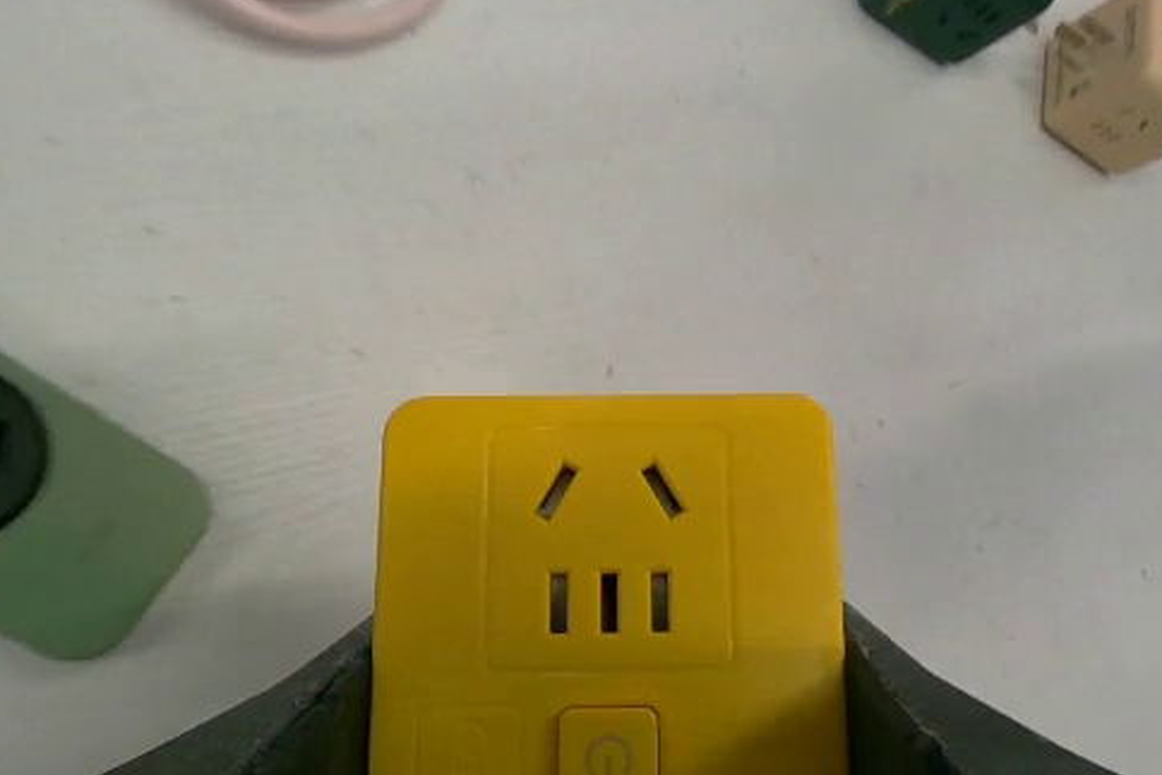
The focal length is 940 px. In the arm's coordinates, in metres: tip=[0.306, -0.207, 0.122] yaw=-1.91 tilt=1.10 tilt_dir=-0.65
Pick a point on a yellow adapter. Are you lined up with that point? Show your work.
Yellow adapter: at (608, 622)
Spot straight below the gripper: (623, 610)
Error right in the image ~ -0.016 m
Error up in the image ~ -0.002 m
Image right, in the arm's axes = (cos(yaw), sin(yaw)) = (cos(-1.91), sin(-1.91)) = (-0.333, -0.943)
Image up, in the arm's axes = (-sin(yaw), cos(yaw)) = (0.943, -0.333)
Move = error right * image right + error up * image up = -0.016 * (-0.333, -0.943) + (-0.002) * (0.943, -0.333) = (0.003, 0.016) m
New position = tip + move = (0.306, -0.207) + (0.003, 0.016) = (0.309, -0.191) m
Length of the move = sqrt(0.003**2 + 0.016**2) = 0.016 m
Lined up (within 0.02 m)? 0.016 < 0.02, so yes
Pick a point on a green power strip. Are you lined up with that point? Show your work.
Green power strip: at (44, 521)
Spot straight below the gripper: (623, 610)
Error right in the image ~ -0.082 m
Error up in the image ~ 0.017 m
Image right, in the arm's axes = (cos(yaw), sin(yaw)) = (cos(-1.91), sin(-1.91)) = (-0.333, -0.943)
Image up, in the arm's axes = (-sin(yaw), cos(yaw)) = (0.943, -0.333)
Move = error right * image right + error up * image up = -0.082 * (-0.333, -0.943) + 0.017 * (0.943, -0.333) = (0.043, 0.072) m
New position = tip + move = (0.306, -0.207) + (0.043, 0.072) = (0.349, -0.135) m
Length of the move = sqrt(0.043**2 + 0.072**2) = 0.084 m
Lined up (within 0.02 m)? 0.084 >= 0.02, so no
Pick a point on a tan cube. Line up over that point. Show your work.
Tan cube: at (1131, 70)
Spot straight below the gripper: (623, 610)
Error right in the image ~ 0.288 m
Error up in the image ~ 0.232 m
Image right, in the arm's axes = (cos(yaw), sin(yaw)) = (cos(-1.91), sin(-1.91)) = (-0.333, -0.943)
Image up, in the arm's axes = (-sin(yaw), cos(yaw)) = (0.943, -0.333)
Move = error right * image right + error up * image up = 0.288 * (-0.333, -0.943) + 0.232 * (0.943, -0.333) = (0.123, -0.349) m
New position = tip + move = (0.306, -0.207) + (0.123, -0.349) = (0.429, -0.556) m
Length of the move = sqrt(0.123**2 + (-0.349)**2) = 0.370 m
Lined up before moving (within 0.02 m)? 0.370 >= 0.02, so no
